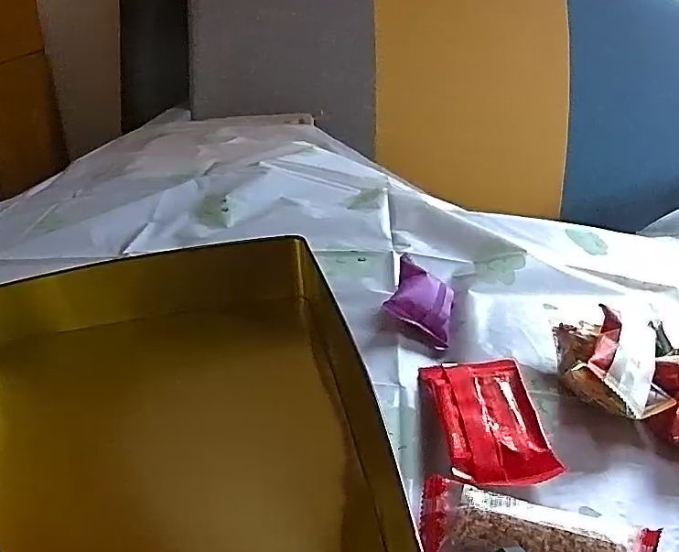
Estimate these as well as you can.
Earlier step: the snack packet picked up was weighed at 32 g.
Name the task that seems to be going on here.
Packing wrapped snacks into a tin

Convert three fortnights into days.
42 days

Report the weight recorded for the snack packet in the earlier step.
The snack packet was recorded at 32 g.

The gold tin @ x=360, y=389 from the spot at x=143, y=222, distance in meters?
0.366

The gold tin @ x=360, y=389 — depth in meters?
0.277

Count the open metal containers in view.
Just one

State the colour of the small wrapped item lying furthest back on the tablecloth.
The small wrapped item is purple.

